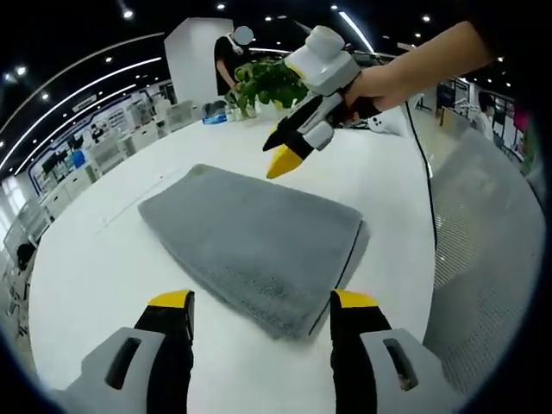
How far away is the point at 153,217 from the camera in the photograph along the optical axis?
0.291m

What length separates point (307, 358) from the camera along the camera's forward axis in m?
0.117

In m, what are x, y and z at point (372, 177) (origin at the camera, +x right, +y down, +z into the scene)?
(0.198, -0.063, 0.313)

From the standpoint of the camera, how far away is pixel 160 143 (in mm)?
765

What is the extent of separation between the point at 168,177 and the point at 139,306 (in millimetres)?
349

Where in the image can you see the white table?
(103, 259)

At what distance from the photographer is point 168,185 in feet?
1.272

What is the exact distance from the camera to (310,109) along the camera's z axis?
0.225m

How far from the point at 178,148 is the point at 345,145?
0.577 metres

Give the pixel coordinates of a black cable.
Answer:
[426, 164]

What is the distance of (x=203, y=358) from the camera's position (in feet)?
0.399

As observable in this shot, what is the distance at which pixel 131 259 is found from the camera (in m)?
0.223

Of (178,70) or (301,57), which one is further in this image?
(178,70)

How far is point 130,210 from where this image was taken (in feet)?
1.097

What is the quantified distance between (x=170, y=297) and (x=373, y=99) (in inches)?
10.90

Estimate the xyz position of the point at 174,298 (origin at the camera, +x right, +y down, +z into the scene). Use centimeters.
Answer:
(-5.4, 5.0, 8.4)

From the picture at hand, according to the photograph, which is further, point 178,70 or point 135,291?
point 178,70

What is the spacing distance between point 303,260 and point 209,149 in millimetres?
469

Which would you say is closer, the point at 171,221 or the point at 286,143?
the point at 286,143
